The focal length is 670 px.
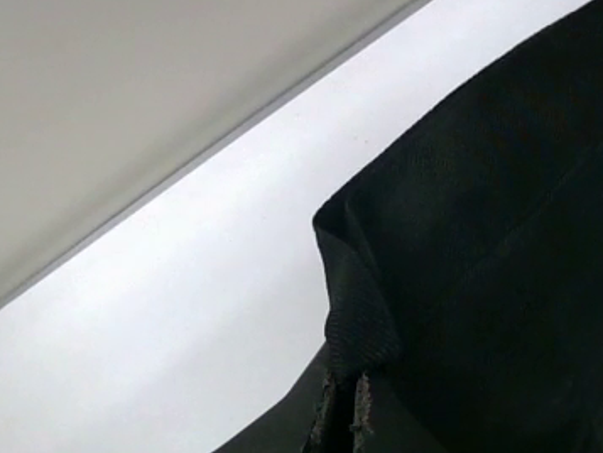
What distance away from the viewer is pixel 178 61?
25.70 inches

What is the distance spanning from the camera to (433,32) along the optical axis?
69.4cm

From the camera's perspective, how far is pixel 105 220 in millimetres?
740

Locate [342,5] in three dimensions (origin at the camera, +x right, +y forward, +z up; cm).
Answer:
(4.4, 70.2, 22.7)

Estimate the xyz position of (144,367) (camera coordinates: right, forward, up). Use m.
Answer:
(-0.142, 0.618, -0.130)

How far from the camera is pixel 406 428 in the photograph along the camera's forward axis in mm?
91

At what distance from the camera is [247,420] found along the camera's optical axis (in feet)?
1.82

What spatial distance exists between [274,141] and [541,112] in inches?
20.08

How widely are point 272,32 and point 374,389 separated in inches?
24.23

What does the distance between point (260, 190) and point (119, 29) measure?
0.19 m

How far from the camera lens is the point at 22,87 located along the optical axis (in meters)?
0.60

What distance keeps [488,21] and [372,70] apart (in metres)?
0.13

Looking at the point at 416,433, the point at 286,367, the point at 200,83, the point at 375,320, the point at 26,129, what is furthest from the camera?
the point at 200,83

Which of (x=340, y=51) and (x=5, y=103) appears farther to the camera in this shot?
(x=340, y=51)

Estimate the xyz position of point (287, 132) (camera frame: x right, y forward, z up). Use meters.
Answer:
(-0.012, 0.696, 0.095)

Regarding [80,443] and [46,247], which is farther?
[46,247]

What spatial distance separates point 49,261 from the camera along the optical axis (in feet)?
2.44

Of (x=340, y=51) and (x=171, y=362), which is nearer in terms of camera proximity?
(x=171, y=362)

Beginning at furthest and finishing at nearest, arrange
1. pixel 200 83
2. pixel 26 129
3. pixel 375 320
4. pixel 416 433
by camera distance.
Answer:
pixel 200 83 → pixel 26 129 → pixel 375 320 → pixel 416 433

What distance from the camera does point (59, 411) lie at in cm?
62.8

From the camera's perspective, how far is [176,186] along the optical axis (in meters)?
0.71

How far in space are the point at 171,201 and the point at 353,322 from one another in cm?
59.0

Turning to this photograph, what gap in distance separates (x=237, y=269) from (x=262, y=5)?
25.2 cm
